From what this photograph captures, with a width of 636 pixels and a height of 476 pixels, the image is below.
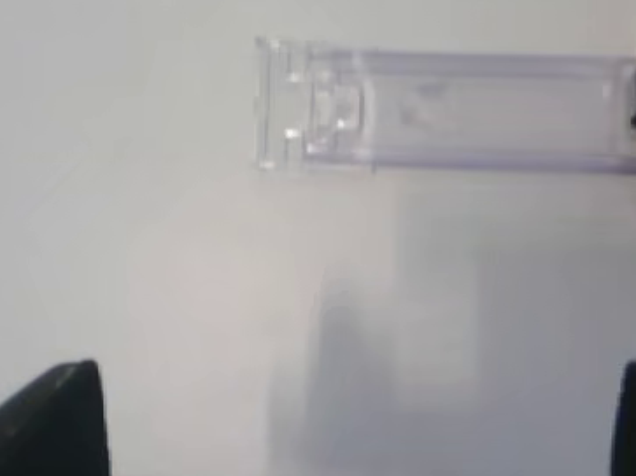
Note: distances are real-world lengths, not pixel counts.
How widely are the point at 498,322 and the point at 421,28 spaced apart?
0.091 m

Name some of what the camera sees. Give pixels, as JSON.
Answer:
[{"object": "clear holder rail", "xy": [447, 111]}]

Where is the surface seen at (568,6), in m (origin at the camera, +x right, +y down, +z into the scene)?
(0.075, -0.070, 0.254)

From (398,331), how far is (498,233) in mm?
41

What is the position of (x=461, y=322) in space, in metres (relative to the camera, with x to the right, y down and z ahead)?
(0.042, 0.025, 0.252)

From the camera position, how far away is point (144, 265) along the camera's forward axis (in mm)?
259

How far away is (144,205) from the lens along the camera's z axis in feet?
0.854

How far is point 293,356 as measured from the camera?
255mm

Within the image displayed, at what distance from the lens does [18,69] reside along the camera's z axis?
264 millimetres

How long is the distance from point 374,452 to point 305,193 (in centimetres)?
7.8

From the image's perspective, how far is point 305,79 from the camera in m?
0.259

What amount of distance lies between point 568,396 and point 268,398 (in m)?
0.087

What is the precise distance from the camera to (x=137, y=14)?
26.2 cm

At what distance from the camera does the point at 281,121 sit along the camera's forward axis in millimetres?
259

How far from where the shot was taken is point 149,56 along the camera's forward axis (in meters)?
0.262
